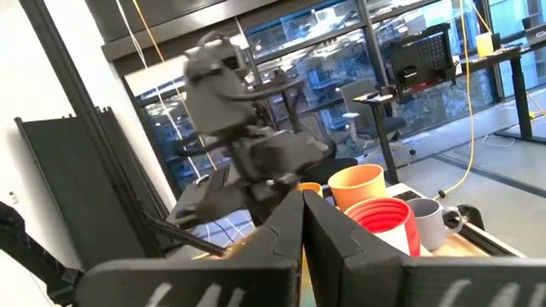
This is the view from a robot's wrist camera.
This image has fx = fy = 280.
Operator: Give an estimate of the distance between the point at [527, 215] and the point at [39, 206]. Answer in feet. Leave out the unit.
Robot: 13.0
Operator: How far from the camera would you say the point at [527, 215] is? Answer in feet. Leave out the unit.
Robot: 5.9
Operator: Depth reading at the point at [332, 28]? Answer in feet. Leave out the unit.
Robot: 11.8
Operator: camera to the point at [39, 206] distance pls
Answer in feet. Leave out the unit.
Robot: 8.5
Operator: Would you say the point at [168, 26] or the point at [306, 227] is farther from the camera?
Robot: point at [168, 26]
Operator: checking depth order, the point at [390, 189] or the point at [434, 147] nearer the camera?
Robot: point at [390, 189]
